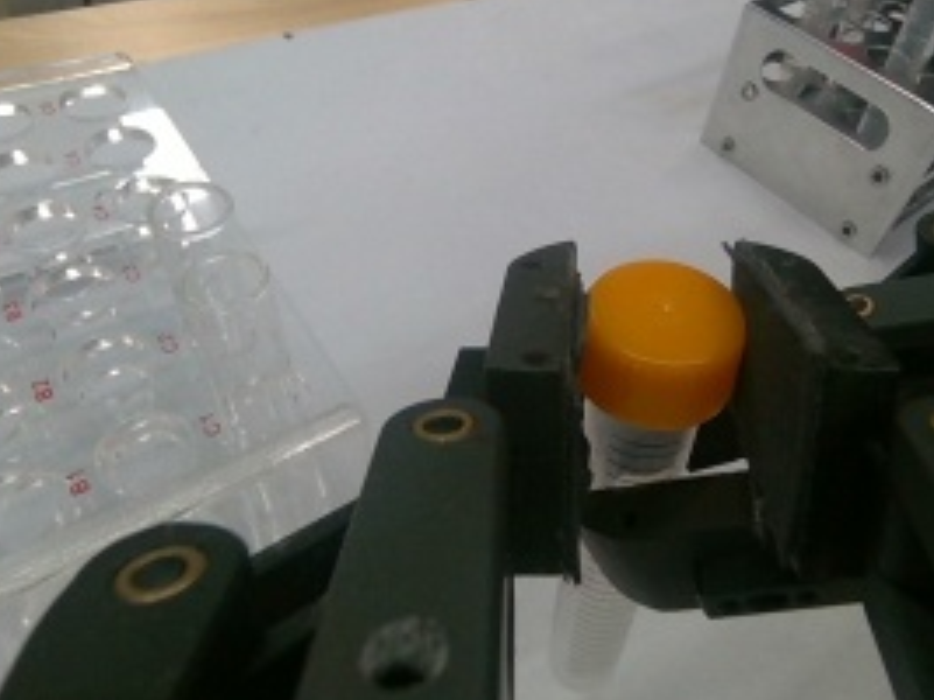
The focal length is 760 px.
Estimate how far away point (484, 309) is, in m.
0.279
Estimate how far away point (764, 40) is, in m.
0.329
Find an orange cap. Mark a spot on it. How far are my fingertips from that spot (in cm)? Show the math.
Where the fingertips would meet: pixel (644, 311), depth ≈ 11.2 cm
Orange cap: pixel (666, 330), depth ≈ 9.2 cm
Ahead = object depth − fingertip depth = 9.2 − 11.2 = -2.0 cm
Right of the fingertips ≈ 0.1 cm
Down from the fingertips ≈ 0.2 cm
Total distance = √(ahead² + right² + down²) = √((-2.0)² + 0.1² + 0.2²) = 2.0 cm
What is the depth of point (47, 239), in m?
0.179
